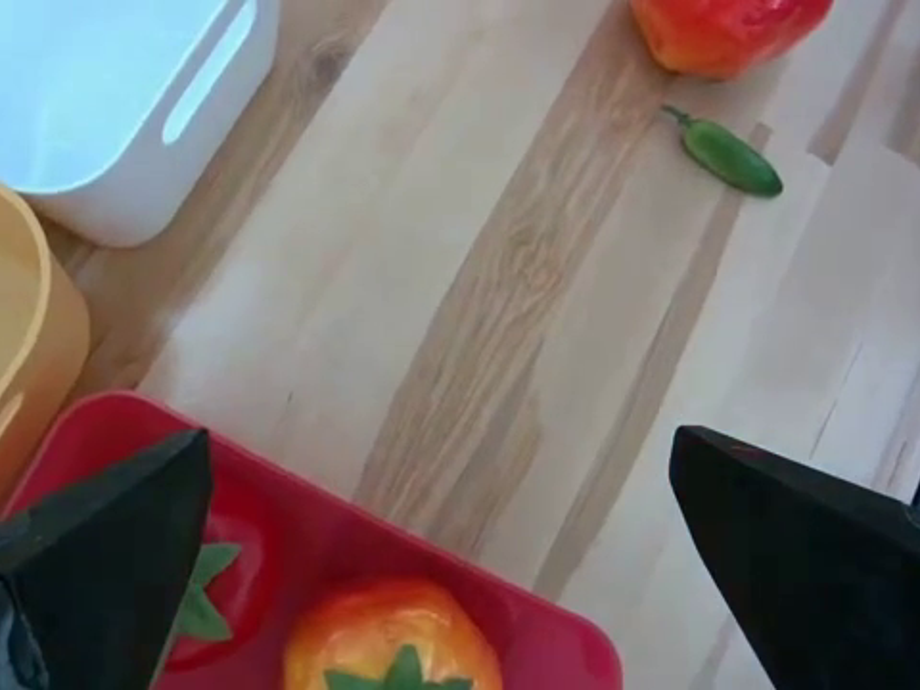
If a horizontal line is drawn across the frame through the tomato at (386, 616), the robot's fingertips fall above it.
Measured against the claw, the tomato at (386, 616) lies left.
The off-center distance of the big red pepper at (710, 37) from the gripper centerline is 123 millimeters to the right.
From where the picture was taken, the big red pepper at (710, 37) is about 252 millimeters away.
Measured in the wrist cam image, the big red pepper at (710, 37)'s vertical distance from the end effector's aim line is 90 millimeters up.
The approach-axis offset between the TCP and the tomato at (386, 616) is 53 millimeters.
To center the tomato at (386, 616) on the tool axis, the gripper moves 10 millimeters to the left and 85 millimeters down.
